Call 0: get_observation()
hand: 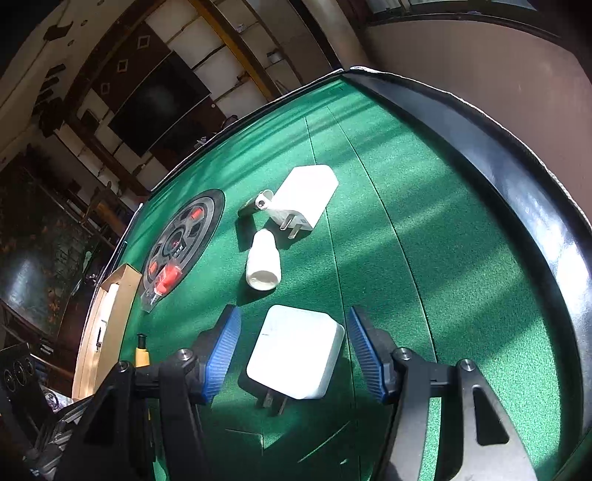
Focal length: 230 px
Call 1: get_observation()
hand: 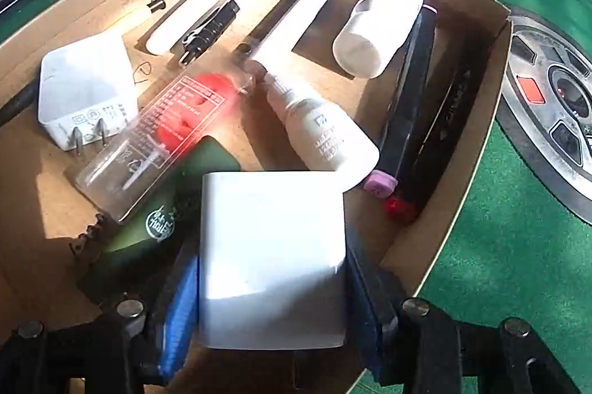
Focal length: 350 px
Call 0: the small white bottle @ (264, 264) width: 0.026m
